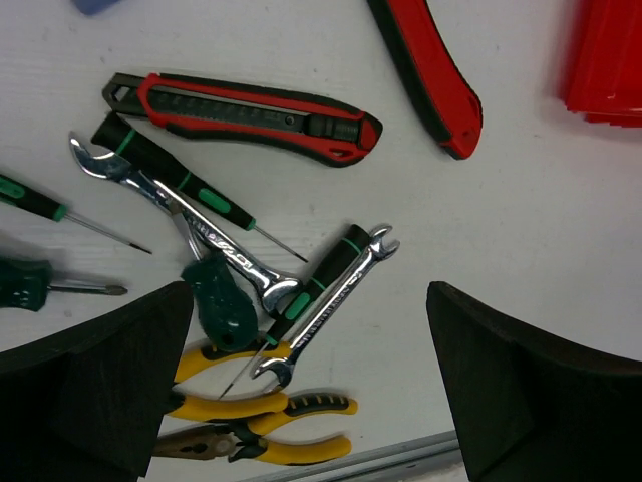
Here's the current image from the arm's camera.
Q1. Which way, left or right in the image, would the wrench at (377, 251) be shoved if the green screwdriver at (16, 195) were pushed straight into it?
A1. Right.

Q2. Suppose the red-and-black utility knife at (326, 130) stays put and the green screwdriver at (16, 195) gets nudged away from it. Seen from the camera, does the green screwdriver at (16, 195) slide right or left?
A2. Left.

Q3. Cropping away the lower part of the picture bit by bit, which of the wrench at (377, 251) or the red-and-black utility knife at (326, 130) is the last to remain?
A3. The red-and-black utility knife.

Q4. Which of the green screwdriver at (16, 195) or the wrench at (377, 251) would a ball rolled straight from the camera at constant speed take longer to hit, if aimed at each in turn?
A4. The wrench.

